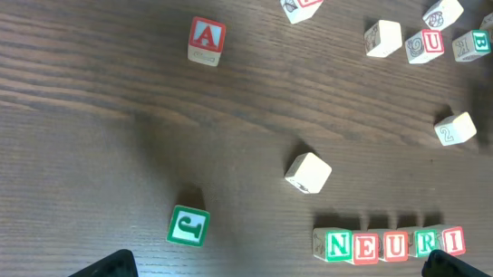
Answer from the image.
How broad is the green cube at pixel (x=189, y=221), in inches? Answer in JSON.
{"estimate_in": 1.1}
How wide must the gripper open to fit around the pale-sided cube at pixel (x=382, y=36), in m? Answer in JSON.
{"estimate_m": 0.042}
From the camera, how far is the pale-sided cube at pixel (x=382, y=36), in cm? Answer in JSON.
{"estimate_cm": 33.3}
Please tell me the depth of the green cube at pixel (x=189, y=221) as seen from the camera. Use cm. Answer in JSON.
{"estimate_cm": 24.8}
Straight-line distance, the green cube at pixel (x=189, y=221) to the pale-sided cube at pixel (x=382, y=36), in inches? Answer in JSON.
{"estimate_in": 11.3}
